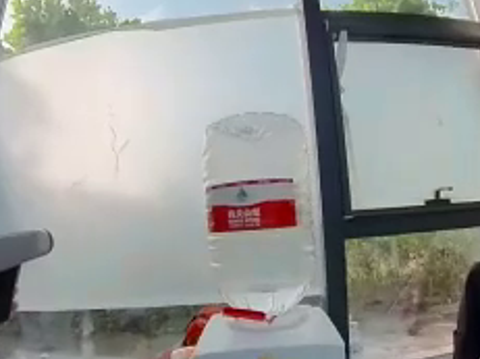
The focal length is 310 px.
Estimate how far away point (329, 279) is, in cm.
114.2
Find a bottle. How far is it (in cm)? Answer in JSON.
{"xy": [256, 154], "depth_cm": 61.5}
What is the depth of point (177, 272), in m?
1.191
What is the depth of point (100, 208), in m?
1.189
